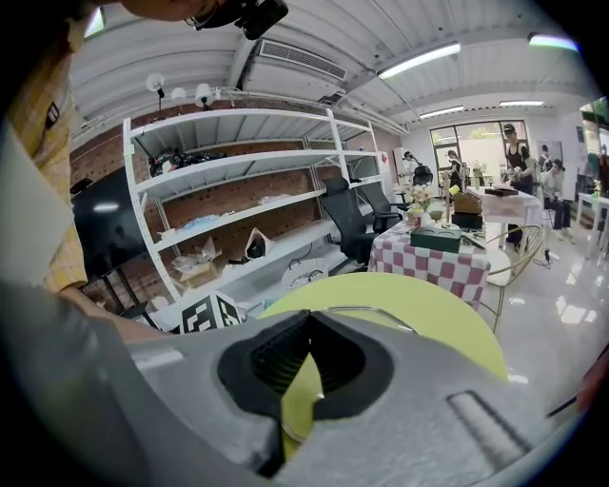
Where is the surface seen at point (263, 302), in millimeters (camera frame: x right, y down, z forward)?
(-435, 634, 1302)

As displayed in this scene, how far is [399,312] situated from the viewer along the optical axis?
0.296 m

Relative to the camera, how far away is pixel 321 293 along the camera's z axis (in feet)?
1.476

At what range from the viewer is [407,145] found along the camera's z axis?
4182 mm

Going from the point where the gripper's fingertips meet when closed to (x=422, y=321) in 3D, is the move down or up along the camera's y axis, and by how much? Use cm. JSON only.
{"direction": "down", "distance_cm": 13.7}

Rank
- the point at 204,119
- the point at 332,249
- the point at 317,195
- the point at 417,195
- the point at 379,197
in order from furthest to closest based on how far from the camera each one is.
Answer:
the point at 332,249 → the point at 379,197 → the point at 317,195 → the point at 204,119 → the point at 417,195

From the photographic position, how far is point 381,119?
111.06 inches

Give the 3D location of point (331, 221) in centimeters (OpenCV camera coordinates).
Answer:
(32.8, -23.2, 195.7)

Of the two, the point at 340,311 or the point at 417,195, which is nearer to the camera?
the point at 340,311

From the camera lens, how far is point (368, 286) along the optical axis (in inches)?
16.47

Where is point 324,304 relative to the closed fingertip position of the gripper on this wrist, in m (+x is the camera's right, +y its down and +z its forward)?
(0.057, 0.142, 0.290)

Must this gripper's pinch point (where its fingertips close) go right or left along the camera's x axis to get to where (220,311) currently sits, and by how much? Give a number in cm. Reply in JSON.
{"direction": "left", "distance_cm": 10.3}

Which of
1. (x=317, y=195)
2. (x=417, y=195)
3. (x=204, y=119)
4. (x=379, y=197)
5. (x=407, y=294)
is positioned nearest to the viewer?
(x=407, y=294)

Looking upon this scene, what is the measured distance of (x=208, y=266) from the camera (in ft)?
3.149

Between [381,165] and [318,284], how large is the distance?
257.2cm

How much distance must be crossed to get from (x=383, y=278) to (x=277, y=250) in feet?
3.371

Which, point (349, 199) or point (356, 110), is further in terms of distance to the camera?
point (356, 110)

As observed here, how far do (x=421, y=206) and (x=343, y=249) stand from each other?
777 mm

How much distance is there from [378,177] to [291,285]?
2138 millimetres

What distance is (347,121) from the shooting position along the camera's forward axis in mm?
2602

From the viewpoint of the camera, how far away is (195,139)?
1.025 meters

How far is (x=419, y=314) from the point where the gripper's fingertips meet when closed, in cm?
34.0

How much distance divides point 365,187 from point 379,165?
34.24 inches

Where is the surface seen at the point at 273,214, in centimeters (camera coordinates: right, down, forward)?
(-45.9, -31.6, 189.3)

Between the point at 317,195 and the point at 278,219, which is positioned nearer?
the point at 317,195

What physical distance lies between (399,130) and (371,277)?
5.541 metres

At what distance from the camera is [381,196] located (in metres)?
1.850
